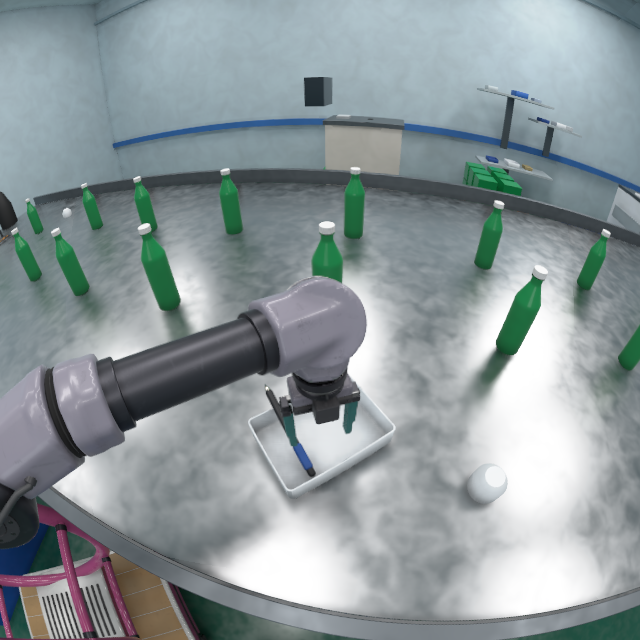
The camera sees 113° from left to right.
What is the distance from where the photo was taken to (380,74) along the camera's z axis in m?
3.566

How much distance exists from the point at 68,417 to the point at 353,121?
3427 millimetres

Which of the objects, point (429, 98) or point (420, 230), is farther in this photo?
point (429, 98)

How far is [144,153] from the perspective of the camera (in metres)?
5.070

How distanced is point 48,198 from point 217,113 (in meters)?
3.353

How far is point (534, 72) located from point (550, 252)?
4151 mm

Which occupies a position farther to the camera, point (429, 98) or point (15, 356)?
point (429, 98)

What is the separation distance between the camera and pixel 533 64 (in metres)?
2.791

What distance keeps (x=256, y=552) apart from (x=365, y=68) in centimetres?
505.7

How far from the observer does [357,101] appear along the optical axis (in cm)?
391.7

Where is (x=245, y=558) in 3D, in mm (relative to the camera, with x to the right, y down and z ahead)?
(-119, 382, 410)

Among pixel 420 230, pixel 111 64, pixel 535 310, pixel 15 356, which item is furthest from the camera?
pixel 111 64

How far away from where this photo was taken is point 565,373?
659 millimetres

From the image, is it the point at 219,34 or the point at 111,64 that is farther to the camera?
the point at 111,64

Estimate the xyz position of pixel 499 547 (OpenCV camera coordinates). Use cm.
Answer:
(30.5, 38.6, 39.4)

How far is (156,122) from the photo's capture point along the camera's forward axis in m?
4.606

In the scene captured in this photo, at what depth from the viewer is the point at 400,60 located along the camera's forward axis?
335.7 cm

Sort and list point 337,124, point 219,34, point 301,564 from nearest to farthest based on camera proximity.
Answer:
point 301,564 → point 337,124 → point 219,34

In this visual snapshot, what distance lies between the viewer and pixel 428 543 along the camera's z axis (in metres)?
0.420

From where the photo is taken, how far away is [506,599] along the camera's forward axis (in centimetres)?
32.0

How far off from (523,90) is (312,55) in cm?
306.6

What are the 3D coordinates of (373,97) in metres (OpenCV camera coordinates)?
(0.765, -3.183, 3.825)

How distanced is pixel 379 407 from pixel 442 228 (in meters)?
0.907
